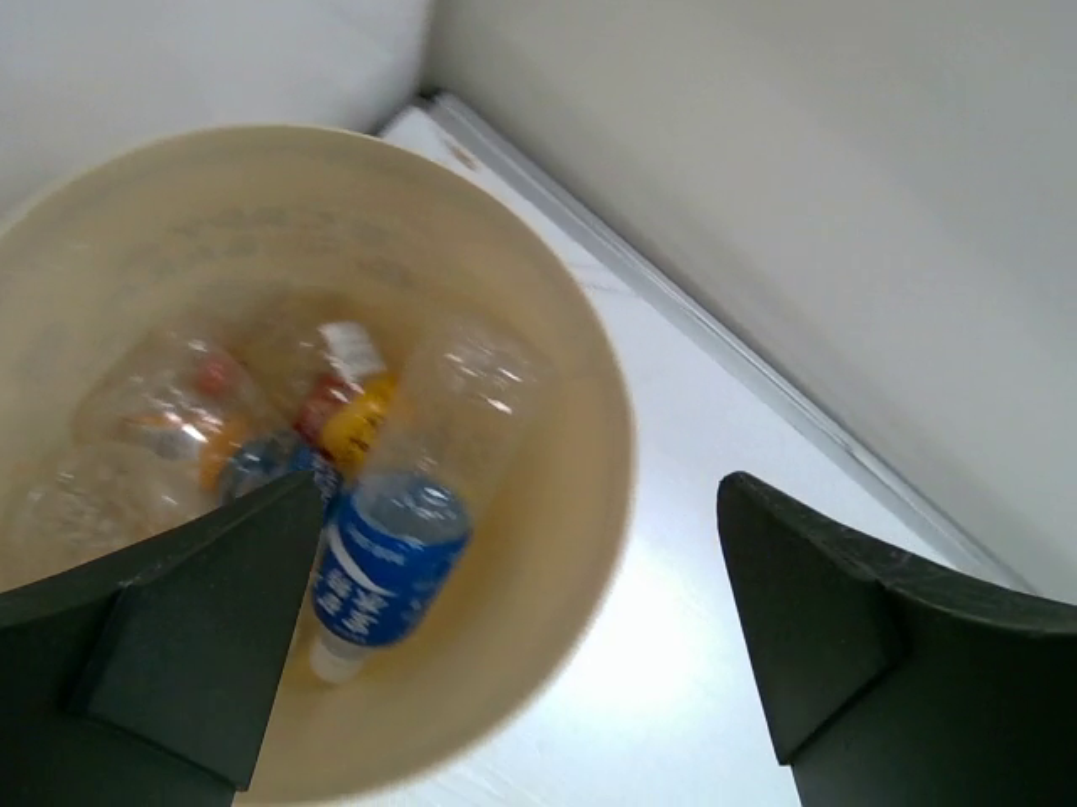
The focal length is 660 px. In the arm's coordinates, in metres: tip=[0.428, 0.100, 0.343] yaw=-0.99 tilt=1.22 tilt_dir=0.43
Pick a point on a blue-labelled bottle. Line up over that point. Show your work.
Blue-labelled bottle: pixel (397, 530)
Spot straight below the gripper: (388, 547)
Offset right in the picture ≈ 0.004 m
Offset up in the picture ≈ 0.008 m
Picture right, in the arm's axes = (cos(yaw), sin(yaw)) = (cos(-0.99), sin(-0.99)) = (0.549, -0.836)
Picture up, in the arm's axes = (-sin(yaw), cos(yaw)) = (0.836, 0.549)
Move = offset right × picture right + offset up × picture up = 0.004 × (0.549, -0.836) + 0.008 × (0.836, 0.549) = (0.009, 0.001) m
Target = tip + move = (0.428, 0.100) + (0.009, 0.001) = (0.437, 0.101) m
Distance to move = √(0.009² + 0.001²) = 0.009 m
Lined up before the move (within 0.02 m)? 0.009 < 0.02, so yes
